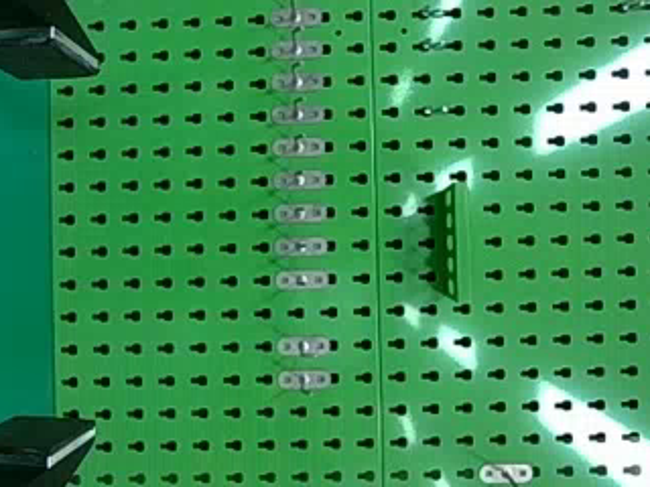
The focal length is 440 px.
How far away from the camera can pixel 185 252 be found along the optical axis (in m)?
0.66

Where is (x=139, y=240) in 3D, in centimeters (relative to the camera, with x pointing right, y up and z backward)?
(-28.5, 0.5, -66.4)

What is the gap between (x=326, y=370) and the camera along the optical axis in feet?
2.17

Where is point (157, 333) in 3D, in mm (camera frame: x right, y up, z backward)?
(-256, -138, -661)

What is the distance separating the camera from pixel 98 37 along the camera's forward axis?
668 millimetres

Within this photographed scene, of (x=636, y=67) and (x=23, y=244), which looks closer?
(x=23, y=244)

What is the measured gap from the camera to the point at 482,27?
670 mm

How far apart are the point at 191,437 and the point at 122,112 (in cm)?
51.0

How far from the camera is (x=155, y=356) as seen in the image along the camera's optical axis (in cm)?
66.1

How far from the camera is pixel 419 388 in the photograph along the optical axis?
2.170 ft

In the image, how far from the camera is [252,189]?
66.6 centimetres

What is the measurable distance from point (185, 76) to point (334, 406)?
1.834 feet

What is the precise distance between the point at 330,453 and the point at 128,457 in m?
0.31

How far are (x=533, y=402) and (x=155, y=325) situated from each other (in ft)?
1.94

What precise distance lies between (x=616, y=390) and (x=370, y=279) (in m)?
0.41

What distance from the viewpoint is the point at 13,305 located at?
24.02 inches

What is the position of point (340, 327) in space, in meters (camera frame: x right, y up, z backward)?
(0.022, -0.127, -0.662)

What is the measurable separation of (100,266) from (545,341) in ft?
2.25

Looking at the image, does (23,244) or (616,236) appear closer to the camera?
(23,244)

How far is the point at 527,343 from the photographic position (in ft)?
2.18
